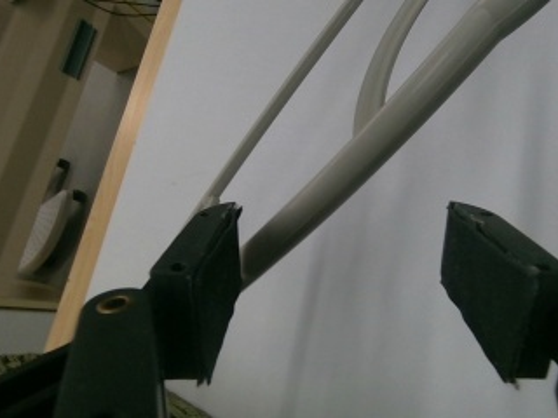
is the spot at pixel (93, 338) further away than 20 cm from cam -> nope
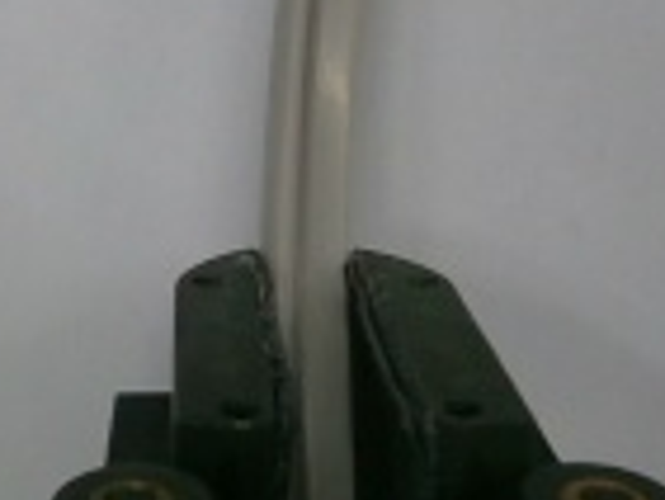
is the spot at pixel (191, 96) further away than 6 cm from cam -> yep
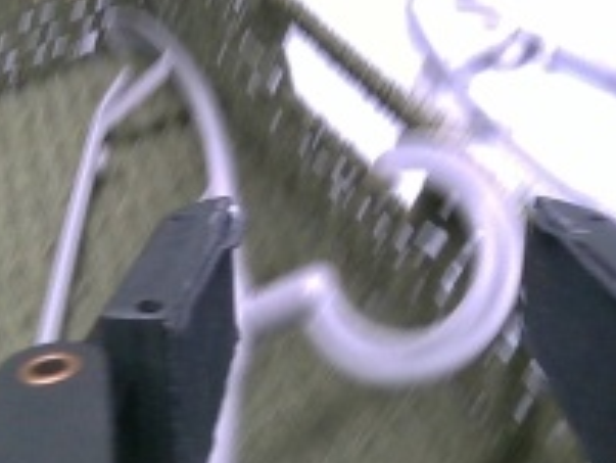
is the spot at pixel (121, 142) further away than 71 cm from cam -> nope
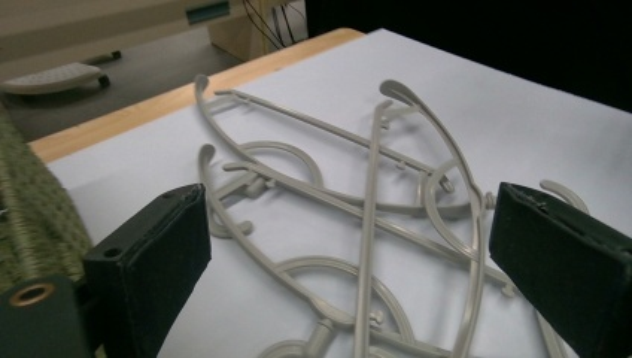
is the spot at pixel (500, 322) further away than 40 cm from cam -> nope
